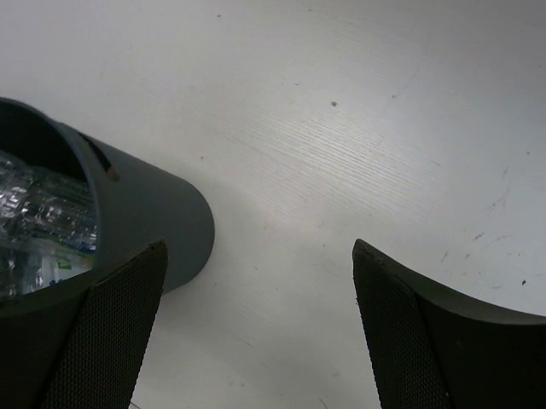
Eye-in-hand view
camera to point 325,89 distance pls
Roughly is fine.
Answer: Approximately 43 centimeters
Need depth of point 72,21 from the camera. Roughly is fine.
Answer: Approximately 51 centimeters
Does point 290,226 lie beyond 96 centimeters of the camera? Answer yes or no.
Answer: No
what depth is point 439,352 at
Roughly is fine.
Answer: Approximately 7 centimeters
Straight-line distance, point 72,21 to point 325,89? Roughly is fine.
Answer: Approximately 41 centimeters
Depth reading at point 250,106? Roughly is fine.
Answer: Approximately 45 centimeters
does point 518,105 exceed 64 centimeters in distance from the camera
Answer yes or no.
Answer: No
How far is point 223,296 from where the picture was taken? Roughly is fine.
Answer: Approximately 44 centimeters
